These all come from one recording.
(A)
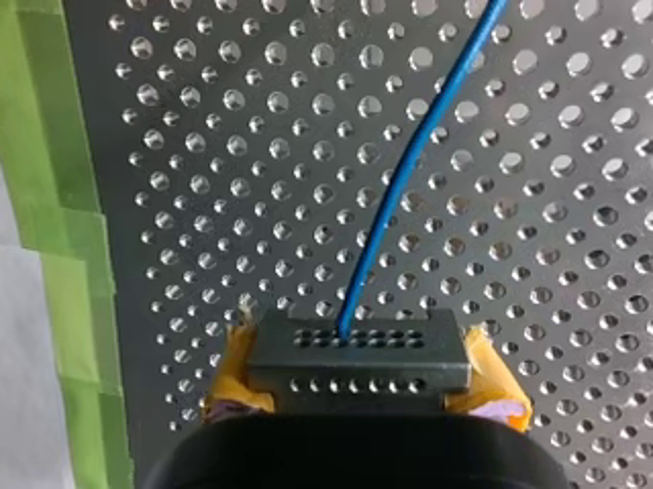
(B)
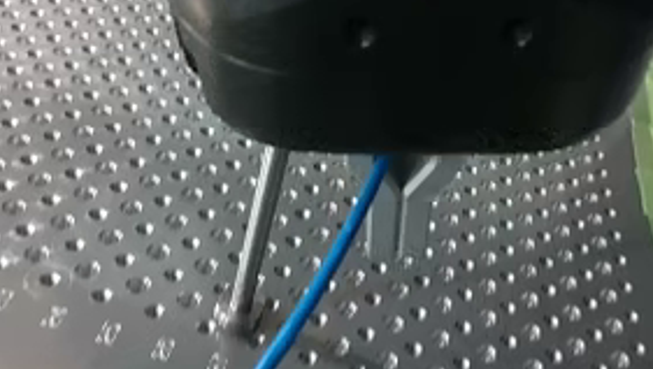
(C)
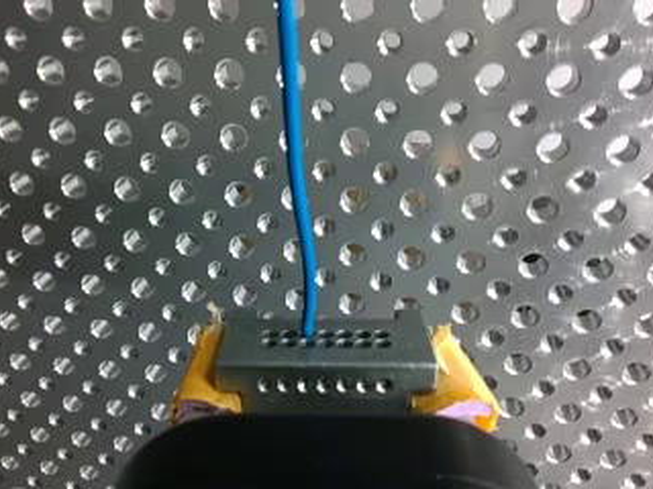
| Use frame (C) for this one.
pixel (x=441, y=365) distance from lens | 12.1 cm |
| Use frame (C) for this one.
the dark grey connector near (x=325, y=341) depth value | 12.2 cm |
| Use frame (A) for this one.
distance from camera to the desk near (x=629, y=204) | 24.8 cm |
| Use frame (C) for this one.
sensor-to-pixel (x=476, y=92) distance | 18.5 cm |
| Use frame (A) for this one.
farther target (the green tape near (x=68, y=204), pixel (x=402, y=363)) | the green tape near (x=68, y=204) |
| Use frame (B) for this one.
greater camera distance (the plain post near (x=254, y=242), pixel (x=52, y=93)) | pixel (x=52, y=93) |
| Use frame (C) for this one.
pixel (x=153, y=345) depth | 24.3 cm |
